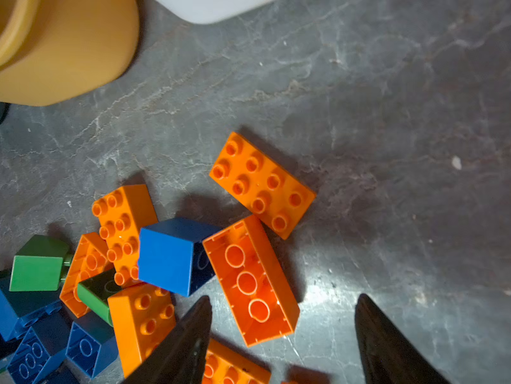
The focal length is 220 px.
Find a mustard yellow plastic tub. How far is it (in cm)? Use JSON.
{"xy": [55, 48], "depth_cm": 11.6}
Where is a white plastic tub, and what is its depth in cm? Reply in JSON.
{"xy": [198, 16], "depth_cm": 12.8}
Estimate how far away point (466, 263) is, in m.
0.112
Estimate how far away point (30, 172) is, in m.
0.207
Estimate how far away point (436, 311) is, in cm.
11.7
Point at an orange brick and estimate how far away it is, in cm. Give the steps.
Location: (260, 296)
Endpoints: (225, 294), (282, 269)
Apparent size = √((282 - 225)² + (294 - 269)²) = 62 px
Real size ≈ 3.7 cm
Distance = focal length · real size / apparent size = 220 · 3.7 / 62 = 13.1 cm
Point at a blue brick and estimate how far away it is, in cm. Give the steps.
Location: (91, 352)
Endpoints: (71, 327), (112, 362)
Apparent size = √((112 - 71)² + (362 - 327)²) = 54 px
Real size ≈ 4.0 cm
Distance = focal length · real size / apparent size = 220 · 4.0 / 54 = 16.3 cm
